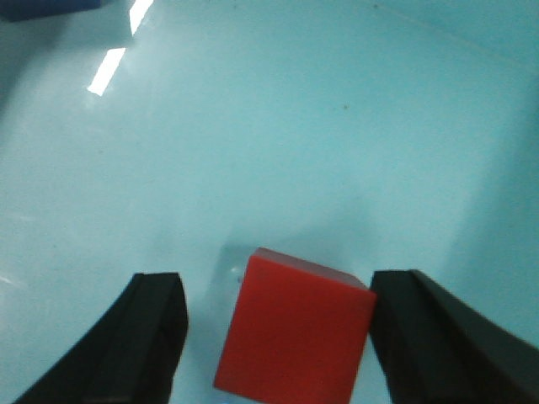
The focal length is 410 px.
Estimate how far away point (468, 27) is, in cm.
14.9
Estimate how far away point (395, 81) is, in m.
0.159
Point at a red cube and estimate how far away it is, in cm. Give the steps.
Location: (295, 344)
Edges: (233, 316), (361, 353)
Size in pixels = sqrt((361 - 233)**2 + (353 - 316)**2) = 133 px
Actual size ~ 3.5 cm
Depth = focal length * actual size / size in pixels = 410 * 3.5 / 133 = 10.8 cm
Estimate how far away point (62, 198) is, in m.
0.160
